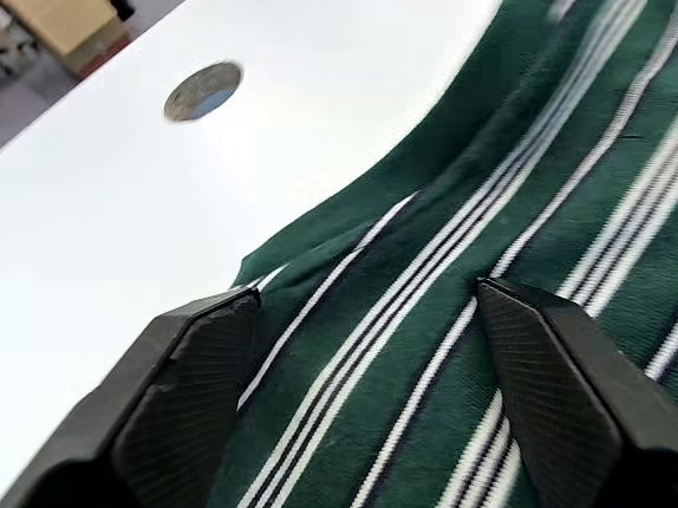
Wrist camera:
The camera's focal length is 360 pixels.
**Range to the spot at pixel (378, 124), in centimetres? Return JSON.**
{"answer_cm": 15.7}

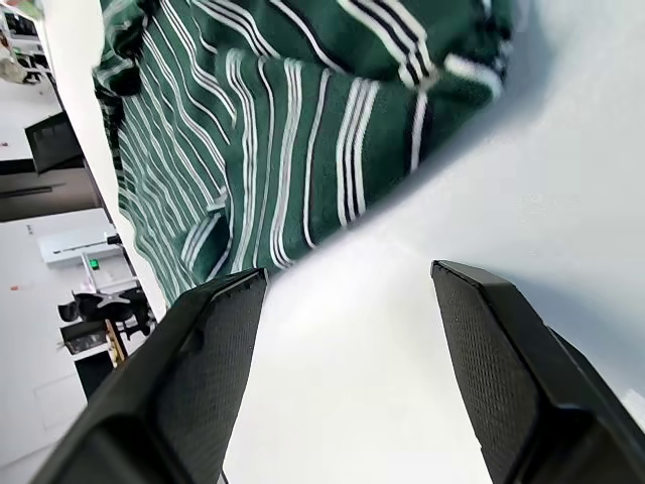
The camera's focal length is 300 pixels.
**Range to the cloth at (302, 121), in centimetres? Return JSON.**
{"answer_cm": 11.5}

